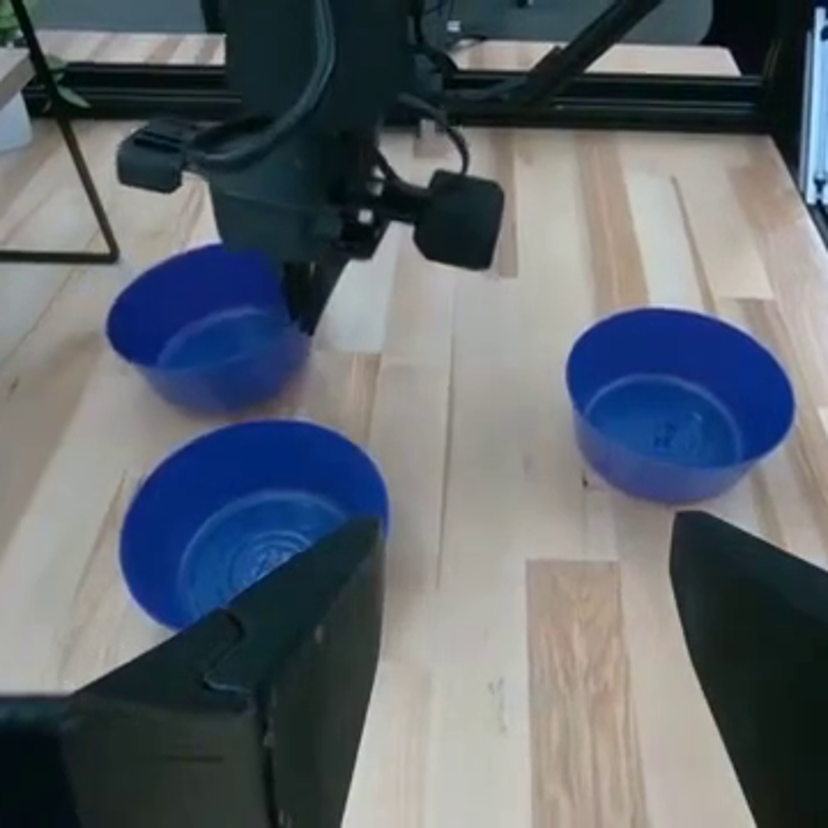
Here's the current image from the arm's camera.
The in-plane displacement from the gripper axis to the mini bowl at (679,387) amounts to 11.9 centimetres to the right and 8.1 centimetres down.
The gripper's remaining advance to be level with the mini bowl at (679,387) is 34.0 centimetres.
